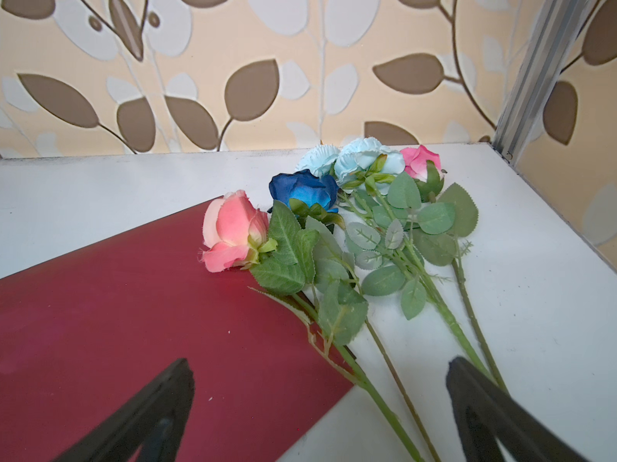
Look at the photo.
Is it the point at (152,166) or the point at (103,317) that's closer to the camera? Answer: the point at (103,317)
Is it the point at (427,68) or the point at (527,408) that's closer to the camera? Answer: the point at (527,408)
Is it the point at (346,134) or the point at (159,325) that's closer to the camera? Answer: the point at (159,325)
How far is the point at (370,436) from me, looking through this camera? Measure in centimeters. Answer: about 15.4 centimetres
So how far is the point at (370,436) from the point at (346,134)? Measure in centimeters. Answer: about 41.8 centimetres
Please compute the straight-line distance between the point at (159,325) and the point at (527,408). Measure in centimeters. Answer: about 26.7 centimetres
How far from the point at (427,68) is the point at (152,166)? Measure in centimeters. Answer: about 46.2 centimetres
